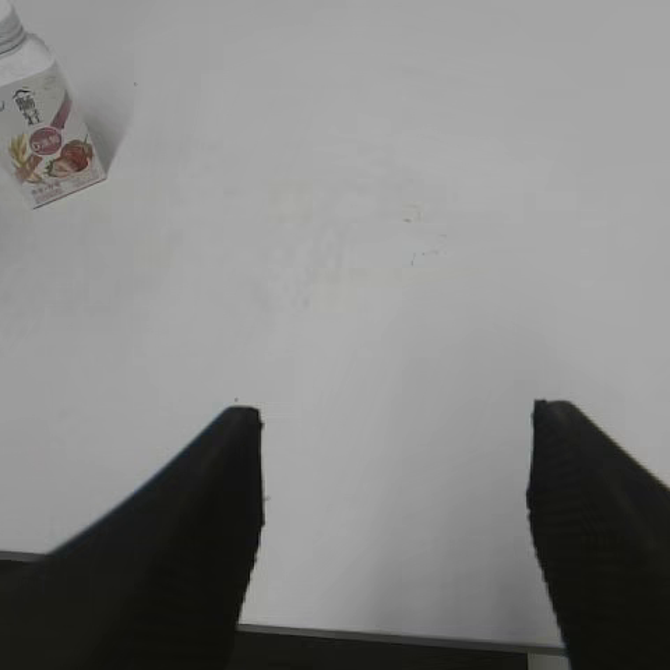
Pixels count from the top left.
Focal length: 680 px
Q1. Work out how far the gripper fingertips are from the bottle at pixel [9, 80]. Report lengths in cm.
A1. roughly 36.9 cm

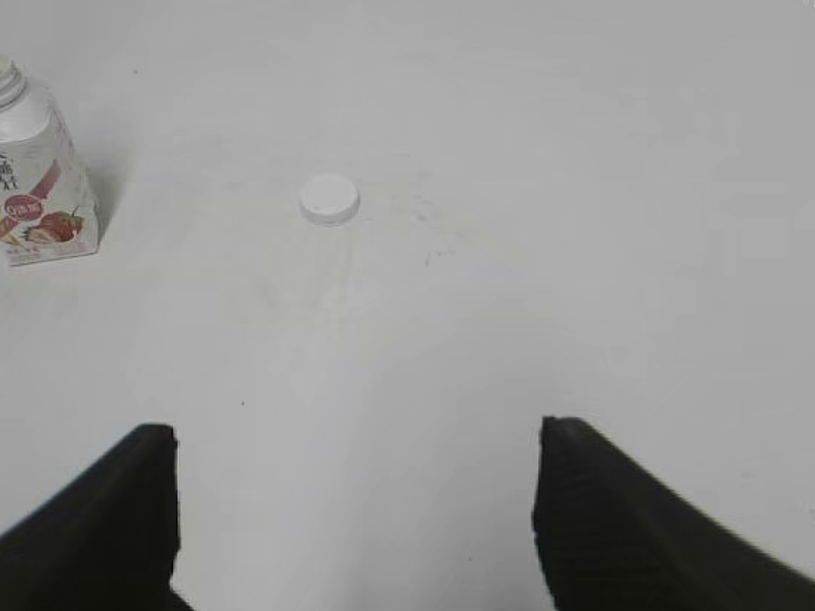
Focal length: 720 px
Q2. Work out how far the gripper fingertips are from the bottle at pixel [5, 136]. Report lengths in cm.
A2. roughly 34.8 cm

